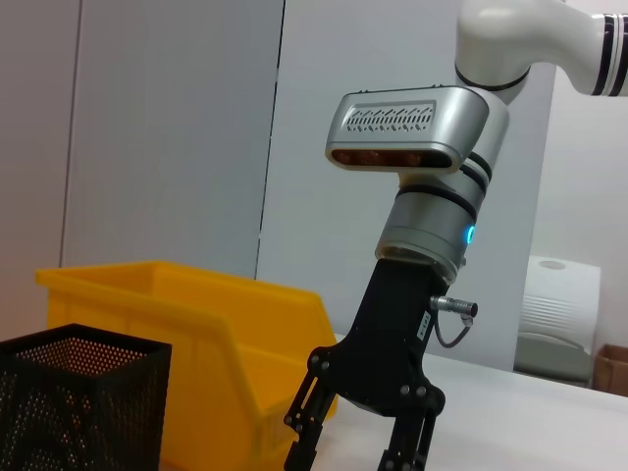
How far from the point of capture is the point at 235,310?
545 mm

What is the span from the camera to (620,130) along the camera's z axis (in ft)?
8.88

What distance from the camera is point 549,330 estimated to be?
8.806 feet

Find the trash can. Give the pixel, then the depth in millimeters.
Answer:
(196, 324), 405 millimeters

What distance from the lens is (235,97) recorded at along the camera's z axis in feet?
2.73

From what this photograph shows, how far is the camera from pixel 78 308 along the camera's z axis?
0.46 m

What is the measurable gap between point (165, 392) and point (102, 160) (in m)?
0.34

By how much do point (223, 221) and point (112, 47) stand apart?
30.0 centimetres

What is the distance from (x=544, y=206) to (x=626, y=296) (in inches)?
21.28

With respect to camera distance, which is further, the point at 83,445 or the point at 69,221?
the point at 69,221

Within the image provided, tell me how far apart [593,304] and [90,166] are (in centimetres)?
250.3

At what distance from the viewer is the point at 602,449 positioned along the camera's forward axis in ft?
1.85

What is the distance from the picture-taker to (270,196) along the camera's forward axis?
0.95 metres

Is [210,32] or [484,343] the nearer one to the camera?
[210,32]

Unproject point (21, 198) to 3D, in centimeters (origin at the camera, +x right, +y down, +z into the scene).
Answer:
(-25.4, -3.5, 53.6)

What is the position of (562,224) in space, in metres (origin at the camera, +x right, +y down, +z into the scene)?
(1.193, -0.065, 2.818)

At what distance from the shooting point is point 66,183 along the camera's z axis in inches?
22.83

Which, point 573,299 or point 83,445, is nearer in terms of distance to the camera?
point 83,445
